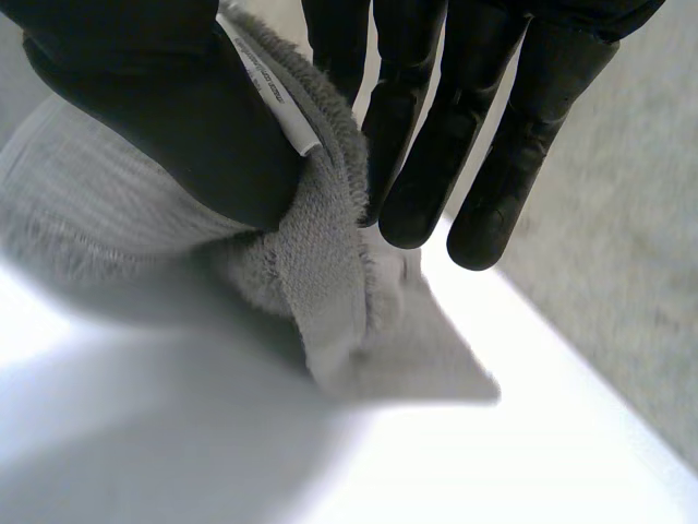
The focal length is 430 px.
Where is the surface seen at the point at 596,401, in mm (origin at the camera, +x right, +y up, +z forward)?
(279, -159, 474)

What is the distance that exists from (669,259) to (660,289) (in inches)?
1.56

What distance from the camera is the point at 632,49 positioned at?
0.540m

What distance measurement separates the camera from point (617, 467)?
366mm

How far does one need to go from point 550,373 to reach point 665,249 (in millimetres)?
247

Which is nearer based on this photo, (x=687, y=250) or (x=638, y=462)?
(x=638, y=462)

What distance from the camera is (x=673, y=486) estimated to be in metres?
0.434

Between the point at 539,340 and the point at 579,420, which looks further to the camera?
the point at 539,340

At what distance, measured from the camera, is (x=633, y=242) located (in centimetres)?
55.0

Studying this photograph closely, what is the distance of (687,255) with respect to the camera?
1.708 feet

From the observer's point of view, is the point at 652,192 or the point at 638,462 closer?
the point at 638,462

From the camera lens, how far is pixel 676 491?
0.427 m

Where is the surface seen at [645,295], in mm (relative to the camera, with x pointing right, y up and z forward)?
(384, -47, 546)

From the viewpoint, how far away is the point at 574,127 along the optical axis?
0.578 m

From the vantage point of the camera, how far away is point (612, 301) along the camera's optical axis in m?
0.566

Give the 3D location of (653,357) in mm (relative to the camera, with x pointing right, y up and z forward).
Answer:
(395, -127, 544)

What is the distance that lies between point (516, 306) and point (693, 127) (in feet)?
0.977

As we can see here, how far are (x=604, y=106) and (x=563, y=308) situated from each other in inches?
10.79

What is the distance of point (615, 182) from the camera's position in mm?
557

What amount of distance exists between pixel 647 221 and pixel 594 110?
0.522 ft

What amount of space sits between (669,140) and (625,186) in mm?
69
